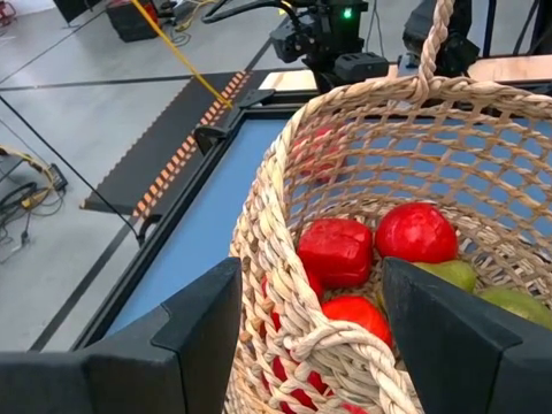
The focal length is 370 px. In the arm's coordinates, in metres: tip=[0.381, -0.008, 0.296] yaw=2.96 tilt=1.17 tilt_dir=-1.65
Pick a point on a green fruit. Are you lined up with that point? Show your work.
Green fruit: pixel (518, 303)
Where the gripper would land, going straight down: (346, 398)
Error right in the image ≈ 0.138 m
Error up in the image ≈ 0.097 m
Image right, in the arm's axes = (cos(yaw), sin(yaw)) = (cos(2.96), sin(2.96)) = (-0.984, 0.181)
Image up, in the arm's axes = (-sin(yaw), cos(yaw)) = (-0.181, -0.984)
Move = error right × image right + error up × image up = 0.138 × (-0.984, 0.181) + 0.097 × (-0.181, -0.984) = (-0.153, -0.070) m
Target = tip + move = (0.381, -0.008) + (-0.153, -0.070) = (0.228, -0.078) m
Length of the move = √((-0.153)² + (-0.070)²) = 0.168 m
Lined up (within 0.02 m)? 0.168 ≥ 0.02, so no
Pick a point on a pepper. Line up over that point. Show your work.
Pepper: pixel (336, 242)
Where the gripper would land, going straight down: (346, 398)
Error right in the image ≈ 0.002 m
Error up in the image ≈ 0.194 m
Image right, in the arm's axes = (cos(yaw), sin(yaw)) = (cos(2.96), sin(2.96)) = (-0.984, 0.181)
Image up, in the arm's axes = (-sin(yaw), cos(yaw)) = (-0.181, -0.984)
Move = error right × image right + error up × image up = 0.002 × (-0.984, 0.181) + 0.194 × (-0.181, -0.984) = (-0.037, -0.191) m
Target = tip + move = (0.381, -0.008) + (-0.037, -0.191) = (0.344, -0.199) m
Length of the move = √((-0.037)² + (-0.191)²) = 0.195 m
Lined up to begin with (within 0.02 m)? 0.195 ≥ 0.02, so no
